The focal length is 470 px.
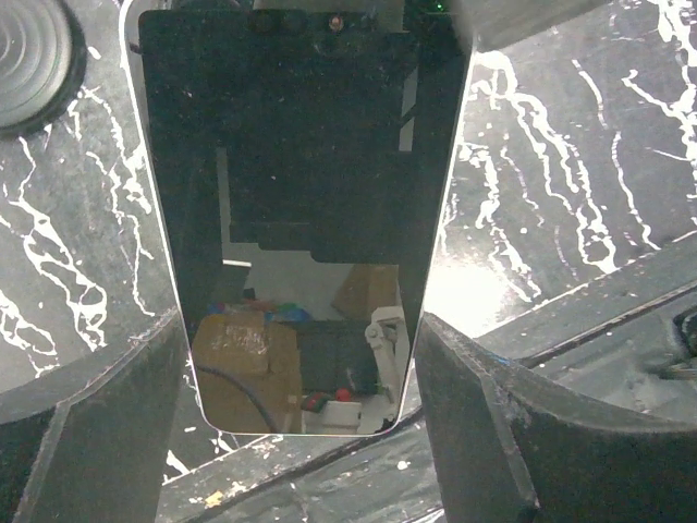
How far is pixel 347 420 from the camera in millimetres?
163

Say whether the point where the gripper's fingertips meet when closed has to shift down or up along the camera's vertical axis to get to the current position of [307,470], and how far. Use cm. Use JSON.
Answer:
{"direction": "down", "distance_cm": 12.8}

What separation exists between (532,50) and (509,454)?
0.338 metres

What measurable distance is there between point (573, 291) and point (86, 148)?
1.169 feet

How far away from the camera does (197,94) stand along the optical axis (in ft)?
0.329

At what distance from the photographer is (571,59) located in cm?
35.1

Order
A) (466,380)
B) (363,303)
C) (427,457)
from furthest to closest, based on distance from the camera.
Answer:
(427,457) > (363,303) > (466,380)

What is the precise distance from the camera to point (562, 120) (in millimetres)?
350

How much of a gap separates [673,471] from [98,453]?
84 mm

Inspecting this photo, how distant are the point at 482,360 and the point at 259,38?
8.2 cm

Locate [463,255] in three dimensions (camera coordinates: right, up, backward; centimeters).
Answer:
(8.0, 0.4, -34.0)

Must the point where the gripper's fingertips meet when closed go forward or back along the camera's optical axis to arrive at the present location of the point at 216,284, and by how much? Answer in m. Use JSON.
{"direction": "back", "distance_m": 0.020}

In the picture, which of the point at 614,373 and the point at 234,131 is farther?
the point at 614,373

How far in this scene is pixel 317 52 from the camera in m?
0.096

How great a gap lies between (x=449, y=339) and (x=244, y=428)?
0.280 ft

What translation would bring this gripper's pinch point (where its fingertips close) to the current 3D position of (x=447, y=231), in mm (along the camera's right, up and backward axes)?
(84, 40, -191)

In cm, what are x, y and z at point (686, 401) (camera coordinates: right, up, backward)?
(24.3, -10.1, -36.0)

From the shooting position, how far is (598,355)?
35.5cm

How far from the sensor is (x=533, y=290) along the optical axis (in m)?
0.347

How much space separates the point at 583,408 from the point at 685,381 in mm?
352

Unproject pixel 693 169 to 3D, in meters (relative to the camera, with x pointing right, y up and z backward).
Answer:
(0.248, 0.066, -0.361)

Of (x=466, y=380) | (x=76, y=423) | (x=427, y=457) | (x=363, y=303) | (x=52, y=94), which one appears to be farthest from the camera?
(x=427, y=457)

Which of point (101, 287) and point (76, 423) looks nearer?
point (76, 423)

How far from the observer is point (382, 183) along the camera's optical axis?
4.55 inches

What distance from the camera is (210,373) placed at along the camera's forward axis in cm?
14.8

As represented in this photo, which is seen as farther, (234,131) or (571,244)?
(571,244)

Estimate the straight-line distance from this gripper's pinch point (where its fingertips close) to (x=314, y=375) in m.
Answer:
0.018
